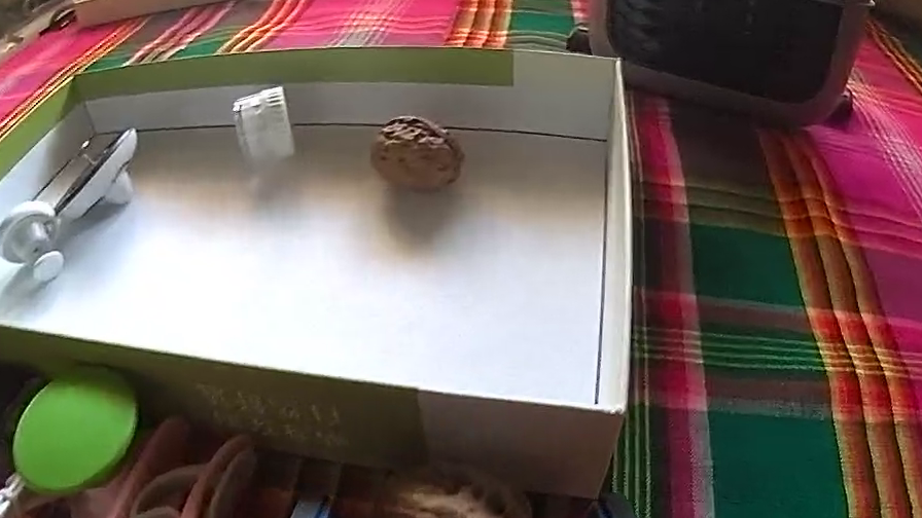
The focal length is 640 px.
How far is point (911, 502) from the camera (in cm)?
12.6
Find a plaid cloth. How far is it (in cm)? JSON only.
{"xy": [911, 419], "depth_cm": 14.1}
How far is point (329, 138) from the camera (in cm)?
22.9
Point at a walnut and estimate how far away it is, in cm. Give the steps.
Position in the image: (413, 154)
Endpoints: (377, 140), (460, 172)
Size in pixels = sqrt((460 - 377)^2 + (172 - 140)^2) = 89 px
Physical size ≈ 2.8 cm
Depth = focal length * physical size / size in pixels = 640 * 2.8 / 89 = 20.1 cm
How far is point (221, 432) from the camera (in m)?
0.139
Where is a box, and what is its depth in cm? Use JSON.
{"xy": [310, 307], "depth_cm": 17.4}
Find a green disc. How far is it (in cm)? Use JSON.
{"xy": [76, 433], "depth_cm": 11.5}
